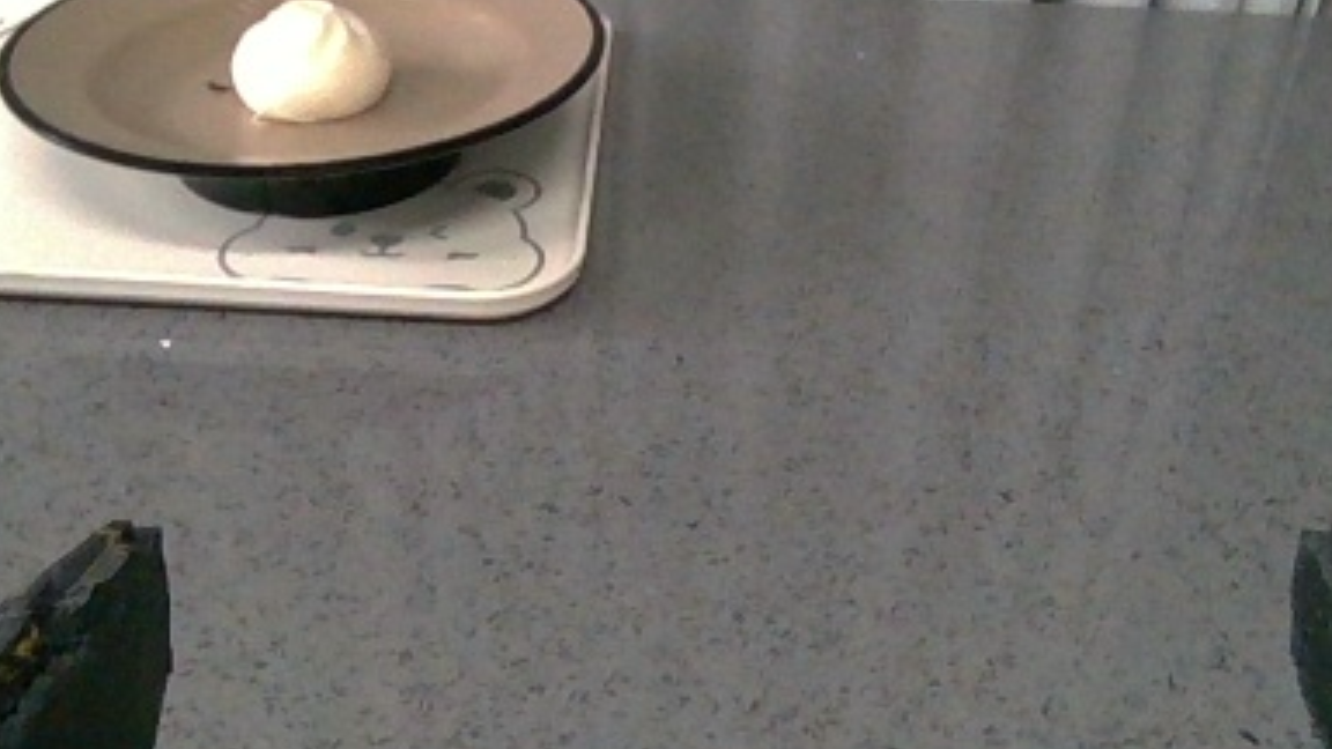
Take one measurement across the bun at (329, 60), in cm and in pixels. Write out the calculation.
Real span ≈ 5.7 cm
Endpoints: (234, 60), (390, 60)
Span in pixels = 390 − 234 = 156 px
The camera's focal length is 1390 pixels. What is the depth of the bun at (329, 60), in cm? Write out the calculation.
Depth = focal length × real span ÷ span in pixels = 1390 × 5.7 ÷ 156 = 50.8 cm
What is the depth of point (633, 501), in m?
0.370
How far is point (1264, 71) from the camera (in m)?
0.649
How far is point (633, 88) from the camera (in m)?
0.607
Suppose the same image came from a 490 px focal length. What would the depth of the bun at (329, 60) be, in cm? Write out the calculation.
Depth = focal length × real span ÷ span in pixels = 490 × 5.7 ÷ 156 = 17.9 cm
